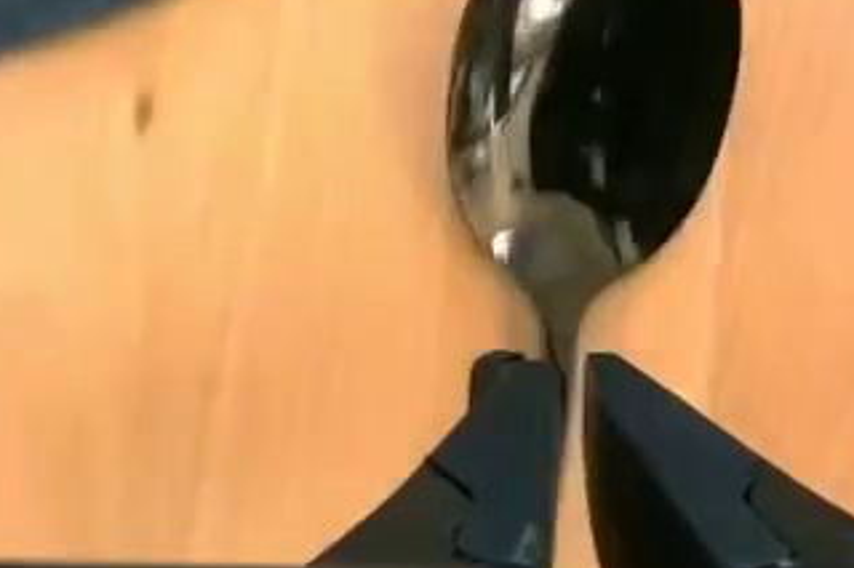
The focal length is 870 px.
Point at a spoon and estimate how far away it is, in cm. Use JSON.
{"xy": [596, 57], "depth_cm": 13.6}
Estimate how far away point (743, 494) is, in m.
0.067
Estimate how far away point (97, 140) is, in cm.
14.0
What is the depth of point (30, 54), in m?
0.138
